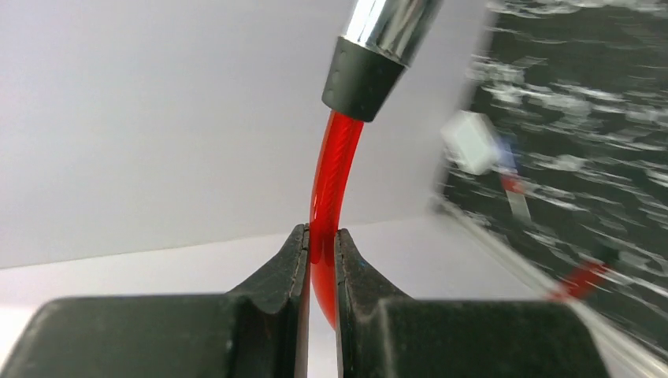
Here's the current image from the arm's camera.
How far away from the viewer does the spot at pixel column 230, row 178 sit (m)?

Looks like 0.532 m.

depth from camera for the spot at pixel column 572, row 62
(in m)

Somewhere near 0.393 m.

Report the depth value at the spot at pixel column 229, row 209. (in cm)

54.4 cm.

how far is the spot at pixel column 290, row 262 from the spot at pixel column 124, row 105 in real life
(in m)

Around 0.401 m.

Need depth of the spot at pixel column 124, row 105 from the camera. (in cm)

I'd say 40.2 cm.

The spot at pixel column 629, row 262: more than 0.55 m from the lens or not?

No.

